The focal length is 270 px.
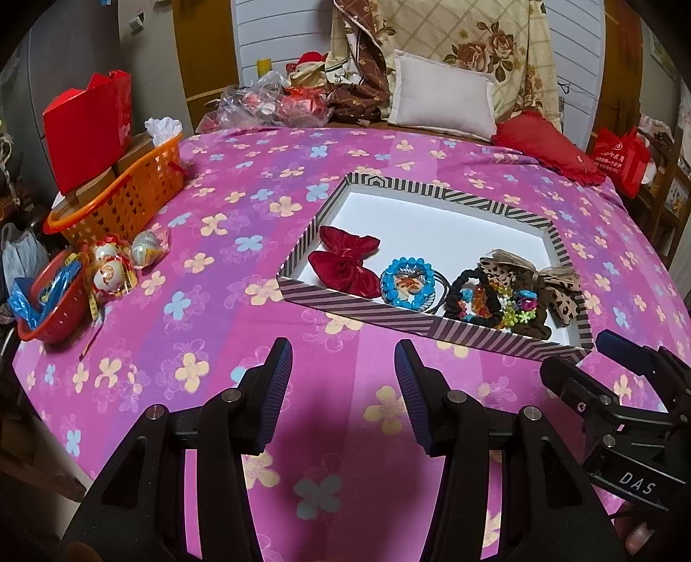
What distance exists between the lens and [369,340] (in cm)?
23.8

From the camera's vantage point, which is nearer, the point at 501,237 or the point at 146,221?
the point at 501,237

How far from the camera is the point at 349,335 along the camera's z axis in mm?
242

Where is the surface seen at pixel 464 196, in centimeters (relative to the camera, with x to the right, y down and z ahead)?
(17.7, -12.5, 34.2)

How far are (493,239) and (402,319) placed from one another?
0.698 ft

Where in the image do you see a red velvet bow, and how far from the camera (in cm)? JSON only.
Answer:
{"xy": [346, 264], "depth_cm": 26.9}

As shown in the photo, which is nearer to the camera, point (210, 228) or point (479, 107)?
point (210, 228)

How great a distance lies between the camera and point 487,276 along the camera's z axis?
0.882 feet

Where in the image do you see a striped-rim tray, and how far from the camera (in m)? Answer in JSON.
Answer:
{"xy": [354, 304], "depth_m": 0.230}

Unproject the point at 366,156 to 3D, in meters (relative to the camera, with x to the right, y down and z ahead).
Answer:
(0.053, -0.267, 0.517)

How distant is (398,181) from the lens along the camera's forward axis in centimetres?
36.5

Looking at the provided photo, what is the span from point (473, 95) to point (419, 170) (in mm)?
669

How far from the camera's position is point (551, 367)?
0.105m

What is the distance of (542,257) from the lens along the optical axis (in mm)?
304

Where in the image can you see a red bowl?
(48,311)

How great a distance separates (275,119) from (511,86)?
0.940 meters

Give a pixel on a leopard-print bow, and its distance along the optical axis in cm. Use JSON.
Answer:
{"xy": [557, 285], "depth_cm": 22.8}

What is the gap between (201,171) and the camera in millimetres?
509

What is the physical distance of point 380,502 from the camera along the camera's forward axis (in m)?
0.144

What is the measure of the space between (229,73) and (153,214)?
3.244ft

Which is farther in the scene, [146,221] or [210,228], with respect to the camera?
[146,221]

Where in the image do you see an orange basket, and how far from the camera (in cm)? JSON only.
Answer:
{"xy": [125, 195], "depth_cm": 31.3}

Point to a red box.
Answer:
(89, 126)
